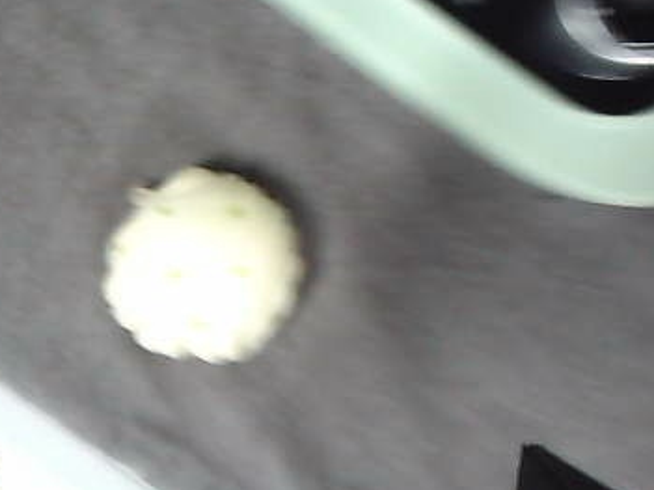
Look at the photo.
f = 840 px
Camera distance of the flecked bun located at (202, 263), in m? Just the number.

0.230

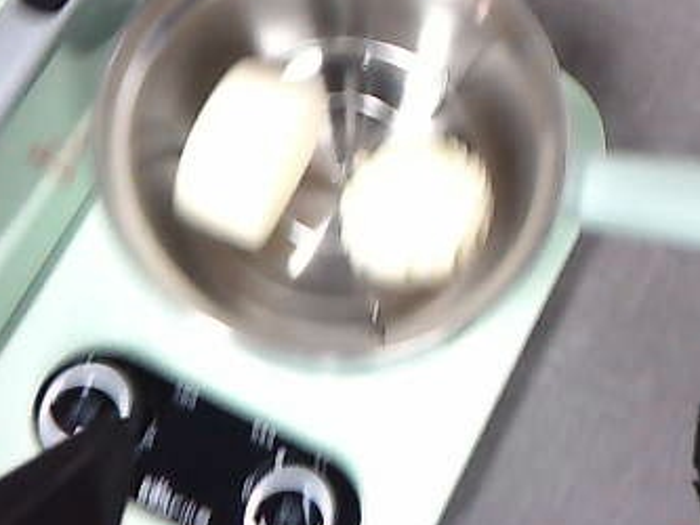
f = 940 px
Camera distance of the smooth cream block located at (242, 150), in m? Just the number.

0.316

